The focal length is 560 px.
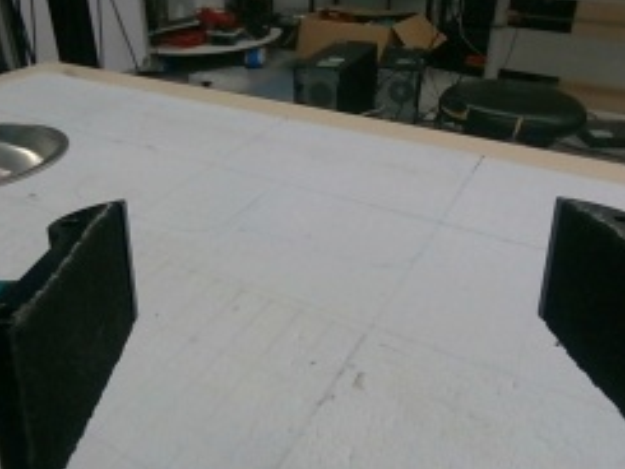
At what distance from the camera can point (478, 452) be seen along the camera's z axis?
24.2cm

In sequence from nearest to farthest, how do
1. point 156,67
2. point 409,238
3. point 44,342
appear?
point 44,342
point 409,238
point 156,67

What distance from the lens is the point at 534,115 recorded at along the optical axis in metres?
1.170

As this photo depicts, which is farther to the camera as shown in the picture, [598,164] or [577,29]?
[577,29]

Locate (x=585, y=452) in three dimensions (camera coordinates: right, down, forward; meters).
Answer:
(0.115, 0.092, 0.244)

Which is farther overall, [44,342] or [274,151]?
[274,151]

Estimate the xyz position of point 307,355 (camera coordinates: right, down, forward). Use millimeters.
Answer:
(-3, 62, 287)

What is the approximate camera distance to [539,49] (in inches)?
76.93

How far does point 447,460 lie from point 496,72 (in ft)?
6.598

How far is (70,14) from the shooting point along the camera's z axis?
139.3 cm

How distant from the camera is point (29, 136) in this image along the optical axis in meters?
0.509

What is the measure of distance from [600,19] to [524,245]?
7.366 ft

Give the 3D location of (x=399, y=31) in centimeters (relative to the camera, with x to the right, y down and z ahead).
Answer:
(41.5, -97.8, 265.2)

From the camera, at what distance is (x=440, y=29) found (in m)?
2.940

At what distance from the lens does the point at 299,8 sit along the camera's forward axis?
11.317 feet

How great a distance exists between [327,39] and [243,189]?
2502 mm

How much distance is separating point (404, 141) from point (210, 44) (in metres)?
2.643

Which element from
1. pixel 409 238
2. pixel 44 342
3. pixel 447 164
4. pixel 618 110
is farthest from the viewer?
pixel 618 110

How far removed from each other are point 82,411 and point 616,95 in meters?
2.431

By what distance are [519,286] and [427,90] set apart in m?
2.323

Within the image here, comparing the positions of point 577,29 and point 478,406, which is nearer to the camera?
point 478,406

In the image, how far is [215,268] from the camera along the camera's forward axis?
348 millimetres

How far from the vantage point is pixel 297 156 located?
1.618 feet
